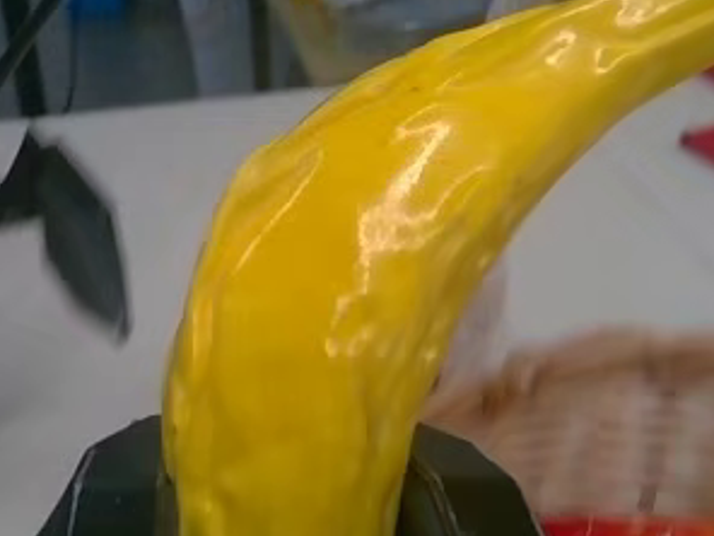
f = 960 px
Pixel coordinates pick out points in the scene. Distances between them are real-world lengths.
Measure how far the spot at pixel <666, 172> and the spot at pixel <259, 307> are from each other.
0.538 meters
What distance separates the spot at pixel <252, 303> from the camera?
0.072 meters
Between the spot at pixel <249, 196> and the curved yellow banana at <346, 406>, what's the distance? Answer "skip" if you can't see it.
0.021 meters
